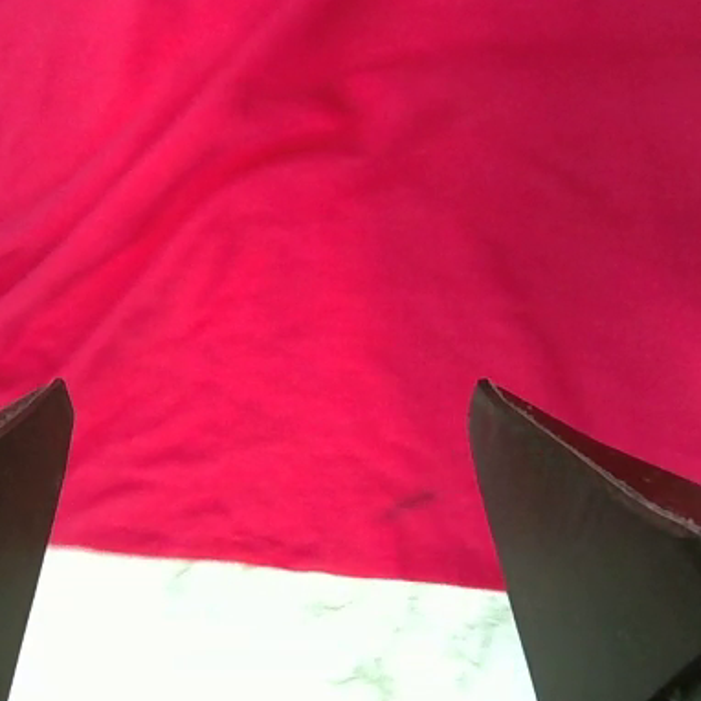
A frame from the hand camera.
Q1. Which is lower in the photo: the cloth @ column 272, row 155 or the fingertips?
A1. The fingertips are lower in the photo.

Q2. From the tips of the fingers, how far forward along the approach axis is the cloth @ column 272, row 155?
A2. Looks like 0.130 m.

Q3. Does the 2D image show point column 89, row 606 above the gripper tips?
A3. No.

